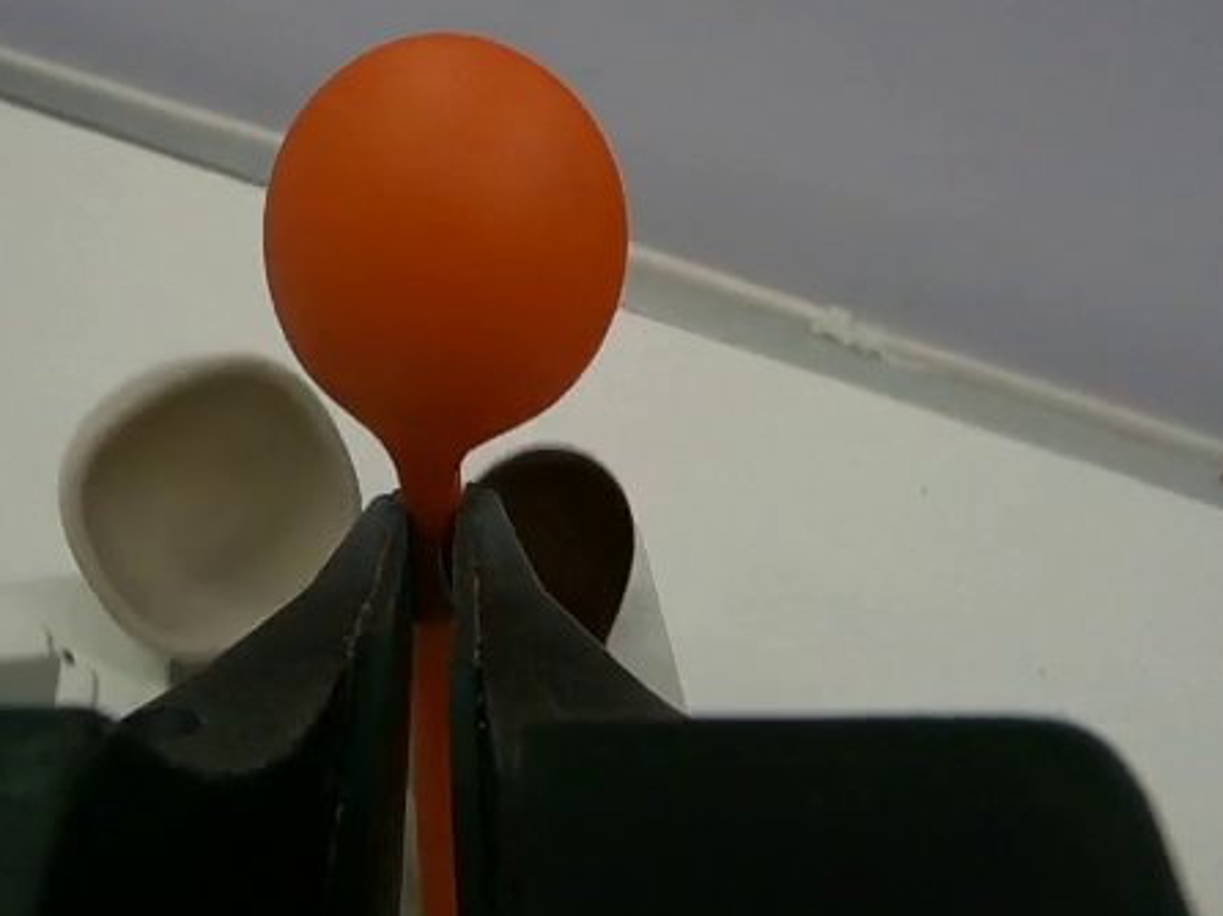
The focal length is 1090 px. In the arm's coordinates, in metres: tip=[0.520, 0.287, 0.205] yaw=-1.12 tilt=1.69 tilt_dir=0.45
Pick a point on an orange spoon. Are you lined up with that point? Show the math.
Orange spoon: pixel (445, 237)
Spot straight below the gripper: (439, 520)
Offset right in the image ≈ 0.002 m
Offset up in the image ≈ -0.003 m
Image right, in the arm's axes = (cos(yaw), sin(yaw)) = (cos(-1.12), sin(-1.12)) = (0.436, -0.900)
Image up, in the arm's axes = (-sin(yaw), cos(yaw)) = (0.900, 0.436)
Move = offset right · image right + offset up · image up = 0.002 · (0.436, -0.900) + (-0.003) · (0.900, 0.436) = (-0.002, -0.003) m
New position = tip + move = (0.520, 0.287) + (-0.002, -0.003) = (0.518, 0.284) m
Length of the move = √((-0.002)² + (-0.003)²) = 0.004 m
Lined up (within 0.02 m)? 0.004 < 0.02, so yes
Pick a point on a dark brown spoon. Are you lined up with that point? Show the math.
Dark brown spoon: pixel (558, 525)
Spot straight below the gripper: (439, 520)
Offset right in the image ≈ 0.017 m
Offset up in the image ≈ 0.008 m
Image right, in the arm's axes = (cos(yaw), sin(yaw)) = (cos(-1.12), sin(-1.12)) = (0.436, -0.900)
Image up, in the arm's axes = (-sin(yaw), cos(yaw)) = (0.900, 0.436)
Move = offset right · image right + offset up · image up = 0.017 · (0.436, -0.900) + 0.008 · (0.900, 0.436) = (0.015, -0.012) m
New position = tip + move = (0.520, 0.287) + (0.015, -0.012) = (0.535, 0.275) m
Length of the move = √(0.015² + (-0.012)²) = 0.019 m
Lined up (within 0.02 m)? 0.019 < 0.02, so yes
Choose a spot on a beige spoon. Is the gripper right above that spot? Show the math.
Beige spoon: pixel (204, 497)
Spot straight below the gripper: (439, 520)
Offset right in the image ≈ -0.038 m
Offset up in the image ≈ 0.017 m
Image right, in the arm's axes = (cos(yaw), sin(yaw)) = (cos(-1.12), sin(-1.12)) = (0.436, -0.900)
Image up, in the arm's axes = (-sin(yaw), cos(yaw)) = (0.900, 0.436)
Move = offset right · image right + offset up · image up = -0.038 · (0.436, -0.900) + 0.017 · (0.900, 0.436) = (-0.001, 0.042) m
New position = tip + move = (0.520, 0.287) + (-0.001, 0.042) = (0.519, 0.329) m
Length of the move = √((-0.001)² + 0.042²) = 0.042 m
Lined up (within 0.02 m)? 0.042 ≥ 0.02, so no
